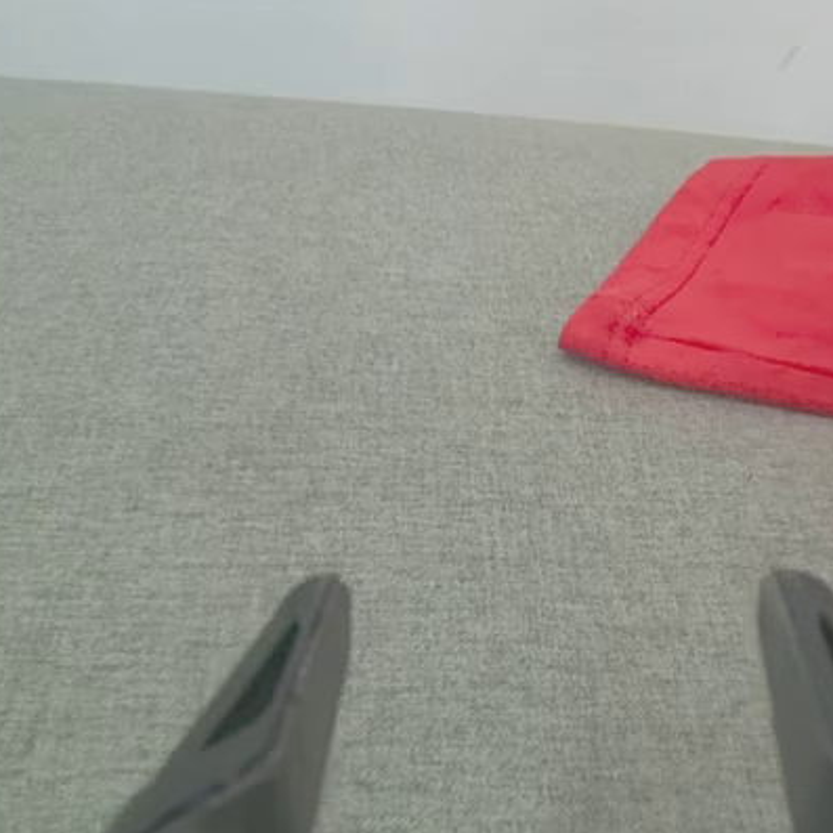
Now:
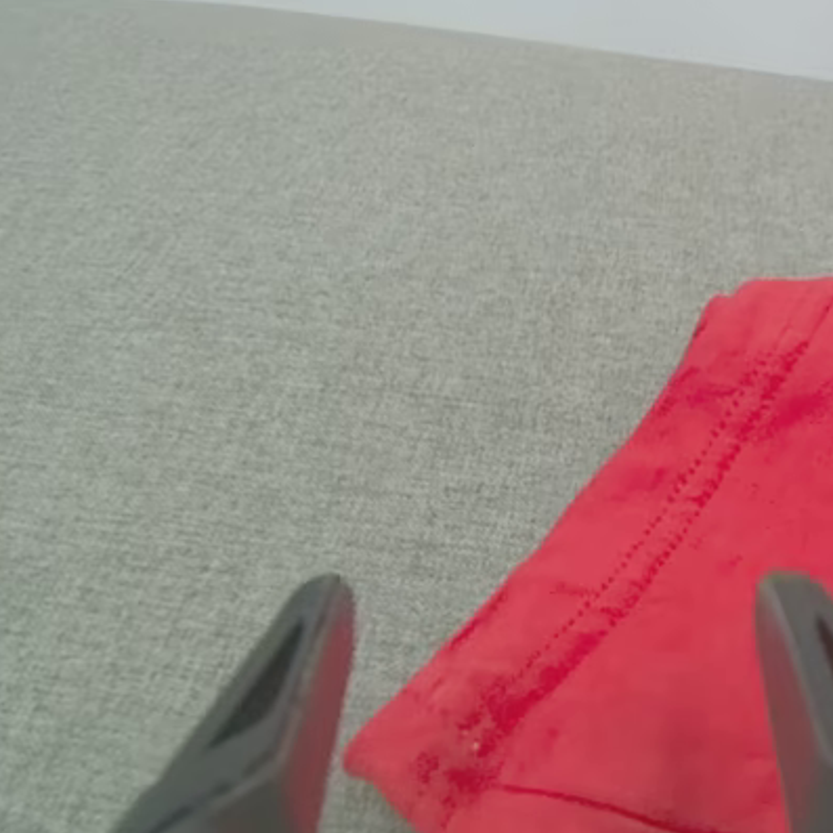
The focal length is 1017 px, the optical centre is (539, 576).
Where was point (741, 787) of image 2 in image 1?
hidden
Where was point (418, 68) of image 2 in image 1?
[7, 119]
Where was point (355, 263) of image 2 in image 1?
out of view
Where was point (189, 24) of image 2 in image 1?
out of view
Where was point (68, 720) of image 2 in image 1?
out of view
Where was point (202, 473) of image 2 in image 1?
out of view
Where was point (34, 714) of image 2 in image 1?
out of view
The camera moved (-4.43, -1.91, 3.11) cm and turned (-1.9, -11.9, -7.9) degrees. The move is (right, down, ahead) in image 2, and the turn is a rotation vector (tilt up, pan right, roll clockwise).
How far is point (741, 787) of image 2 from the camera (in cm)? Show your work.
Same point in image 1: hidden, so can't triangulate
Depth ≈ 14.7 cm
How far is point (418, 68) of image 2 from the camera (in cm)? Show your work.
Same point in image 1: (7, 119)
Lens distortion: too large to triangulate
Depth ≈ 32.9 cm
